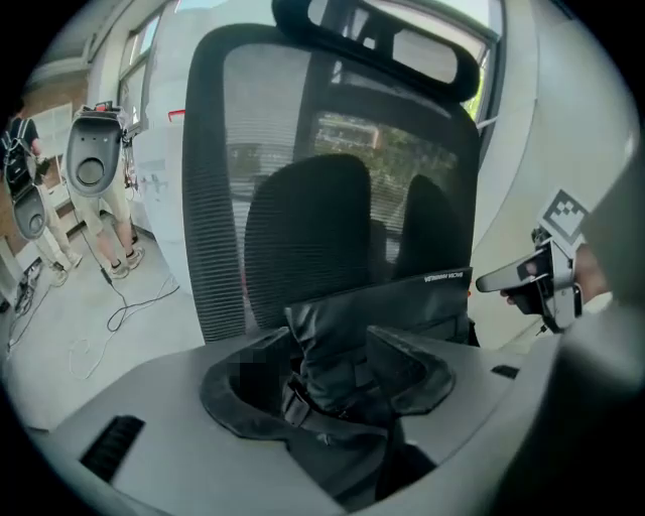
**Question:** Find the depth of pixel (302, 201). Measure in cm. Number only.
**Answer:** 14.8

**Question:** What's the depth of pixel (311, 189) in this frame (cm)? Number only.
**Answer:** 14.9

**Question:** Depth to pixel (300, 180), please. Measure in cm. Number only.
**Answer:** 14.3

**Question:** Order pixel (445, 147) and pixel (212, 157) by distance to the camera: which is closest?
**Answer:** pixel (212, 157)

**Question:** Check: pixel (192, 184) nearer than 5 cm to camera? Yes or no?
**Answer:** no

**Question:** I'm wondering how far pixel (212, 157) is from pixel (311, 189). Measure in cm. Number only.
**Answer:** 10.5

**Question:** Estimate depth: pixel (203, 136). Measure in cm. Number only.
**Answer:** 9.9

